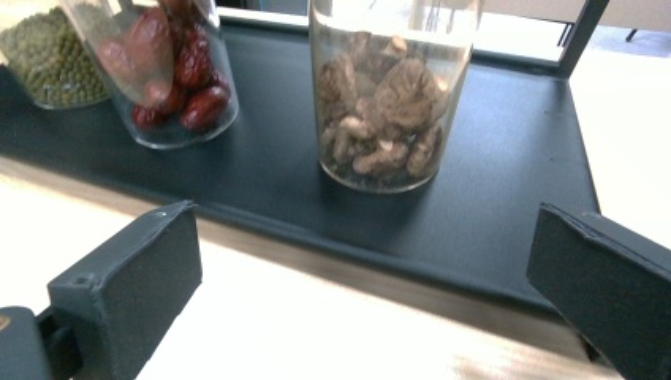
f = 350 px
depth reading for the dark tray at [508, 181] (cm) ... 16.6
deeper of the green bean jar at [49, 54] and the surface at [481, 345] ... green bean jar at [49, 54]
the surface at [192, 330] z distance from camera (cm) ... 12.6
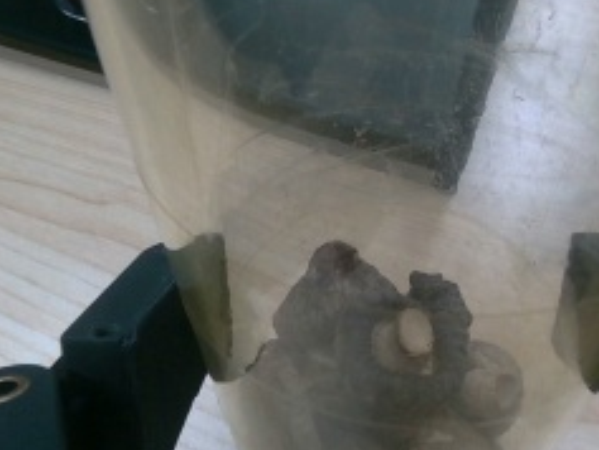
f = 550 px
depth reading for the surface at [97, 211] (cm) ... 22.5
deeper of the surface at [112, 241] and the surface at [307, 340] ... surface at [112, 241]
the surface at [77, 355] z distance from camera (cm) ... 6.9
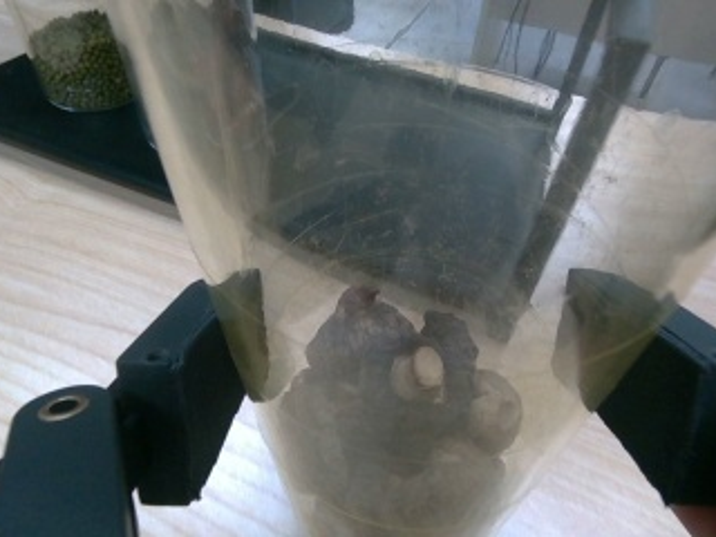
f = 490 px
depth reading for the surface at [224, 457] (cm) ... 18.2
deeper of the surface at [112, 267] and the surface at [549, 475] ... surface at [112, 267]
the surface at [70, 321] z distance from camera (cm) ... 21.9
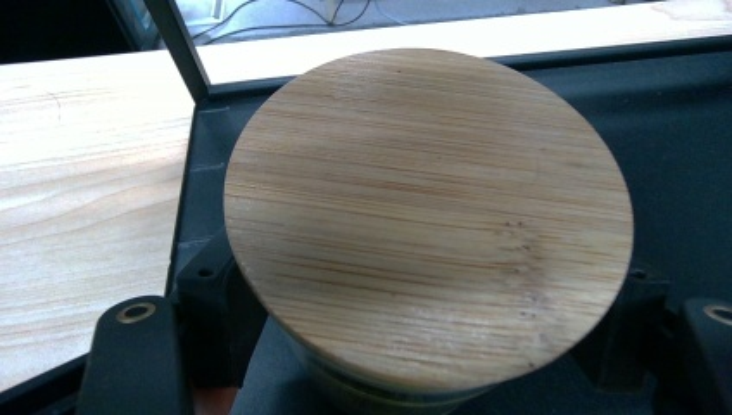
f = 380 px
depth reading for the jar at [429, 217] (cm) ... 5.3
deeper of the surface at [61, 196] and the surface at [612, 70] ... surface at [612, 70]
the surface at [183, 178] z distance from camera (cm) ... 17.3
